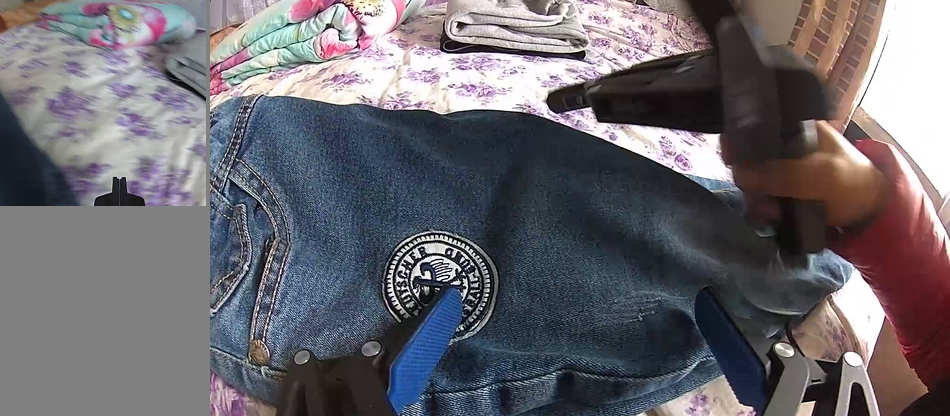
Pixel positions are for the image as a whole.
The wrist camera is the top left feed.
Assess if pixel (x=91, y=175) is at a larger distance from the camera than the purple-flowered sheet near (x=172, y=131).
No.
If I'm looking through this camera, how far away is pixel (x=123, y=67)? I need it in centimetres.
~33.6 cm.
Tell me the distance between the camera and pixel (x=133, y=121). I need it in centimetres.
~22.2 cm.
What's the camera's distance to pixel (x=205, y=55)? I need it in centimetres.
~28.0 cm.
What's the distance to pixel (x=158, y=7) from the camera position? I need it in centimetres.
~44.2 cm.
